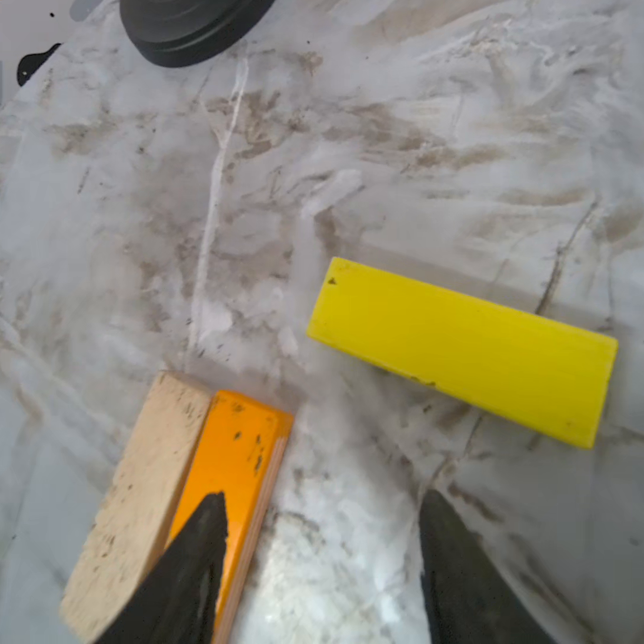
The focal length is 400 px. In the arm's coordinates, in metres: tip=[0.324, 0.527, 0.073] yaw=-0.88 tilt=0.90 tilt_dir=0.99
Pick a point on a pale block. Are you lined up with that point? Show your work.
Pale block: pixel (145, 475)
Spot straight below the gripper: (370, 499)
Error right in the image ≈ -0.083 m
Error up in the image ≈ 0.005 m
Image right, in the arm's axes = (cos(yaw), sin(yaw)) = (cos(-0.88), sin(-0.88)) = (0.637, -0.771)
Image up, in the arm's axes = (-sin(yaw), cos(yaw)) = (0.771, 0.637)
Move = error right * image right + error up * image up = -0.083 * (0.637, -0.771) + 0.005 * (0.771, 0.637) = (-0.049, 0.067) m
Target = tip + move = (0.324, 0.527) + (-0.049, 0.067) = (0.275, 0.594) m
Distance to move = sqrt((-0.049)^2 + 0.067^2) = 0.083 m
Lined up (within 0.02 m)? 0.083 >= 0.02, so no
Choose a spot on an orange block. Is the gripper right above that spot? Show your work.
Orange block: pixel (236, 458)
Spot straight below the gripper: (370, 499)
Error right in the image ≈ -0.044 m
Error up in the image ≈ 0.011 m
Image right, in the arm's axes = (cos(yaw), sin(yaw)) = (cos(-0.88), sin(-0.88)) = (0.637, -0.771)
Image up, in the arm's axes = (-sin(yaw), cos(yaw)) = (0.771, 0.637)
Move = error right * image right + error up * image up = -0.044 * (0.637, -0.771) + 0.011 * (0.771, 0.637) = (-0.020, 0.041) m
Target = tip + move = (0.324, 0.527) + (-0.020, 0.041) = (0.304, 0.568) m
Distance to move = sqrt((-0.020)^2 + 0.041^2) = 0.046 m
Lined up (within 0.02 m)? 0.046 >= 0.02, so no
